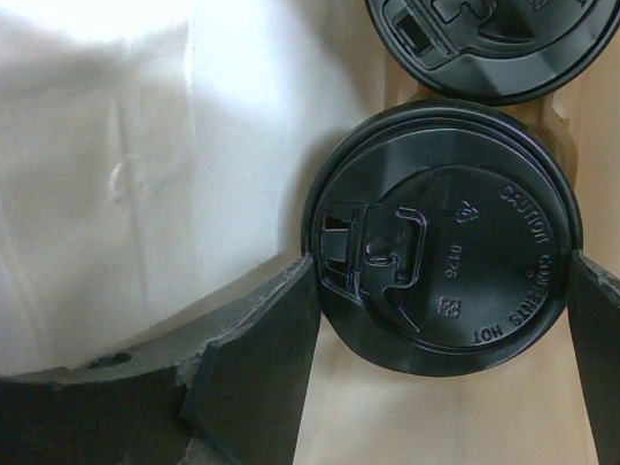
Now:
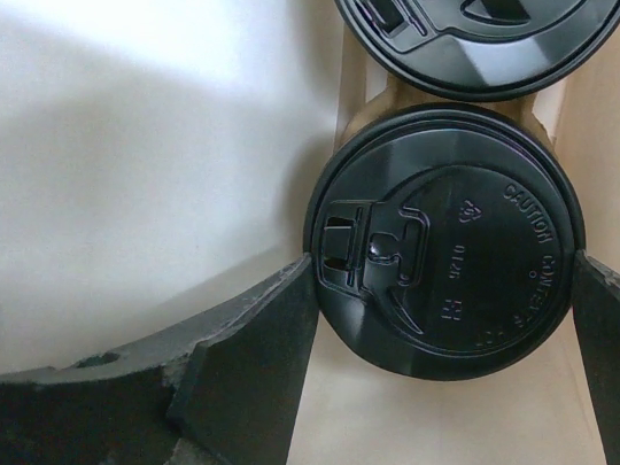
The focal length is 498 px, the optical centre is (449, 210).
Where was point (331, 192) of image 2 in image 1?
moved
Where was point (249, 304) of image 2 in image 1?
on the gripper
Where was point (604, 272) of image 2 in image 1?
on the gripper
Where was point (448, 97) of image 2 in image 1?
moved
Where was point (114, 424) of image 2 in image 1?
on the gripper
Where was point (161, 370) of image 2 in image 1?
on the gripper
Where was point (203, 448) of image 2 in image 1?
on the gripper
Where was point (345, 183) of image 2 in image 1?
moved
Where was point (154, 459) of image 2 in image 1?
on the gripper
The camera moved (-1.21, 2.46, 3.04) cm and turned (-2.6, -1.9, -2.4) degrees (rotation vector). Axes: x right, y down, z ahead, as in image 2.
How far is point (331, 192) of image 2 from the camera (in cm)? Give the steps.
Match in image 1: it moved, so can't triangulate
Estimated depth ≈ 13.5 cm
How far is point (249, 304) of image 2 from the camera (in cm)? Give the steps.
Match in image 1: it moves with the camera, so can't triangulate
Estimated depth ≈ 10.3 cm
